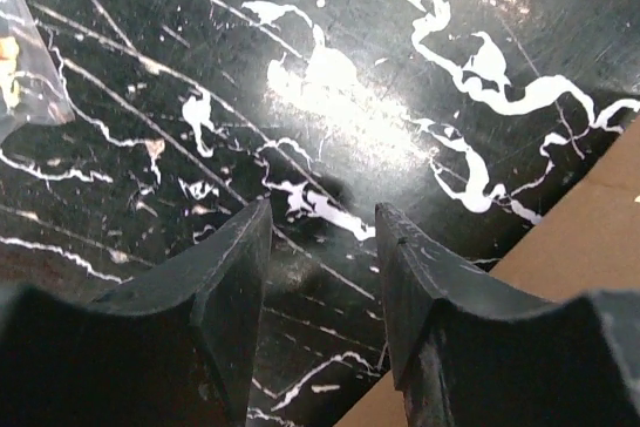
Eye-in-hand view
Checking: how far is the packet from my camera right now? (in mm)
140
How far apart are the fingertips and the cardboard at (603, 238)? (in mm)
96
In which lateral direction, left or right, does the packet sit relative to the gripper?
left
